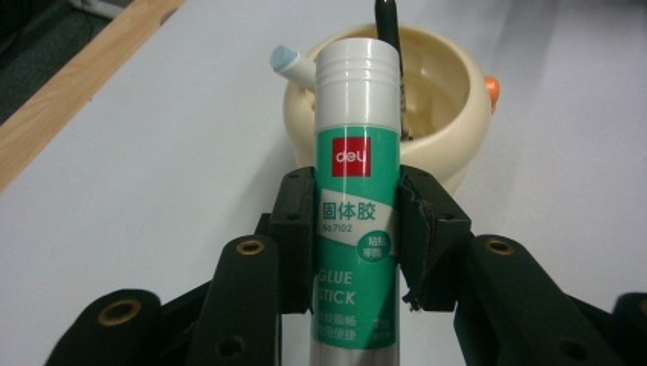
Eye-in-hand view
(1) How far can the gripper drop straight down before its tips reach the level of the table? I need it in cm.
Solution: Approx. 11.5cm
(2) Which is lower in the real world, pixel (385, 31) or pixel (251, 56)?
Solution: Pixel (251, 56)
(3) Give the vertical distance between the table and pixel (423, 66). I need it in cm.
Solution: Approx. 7.5cm
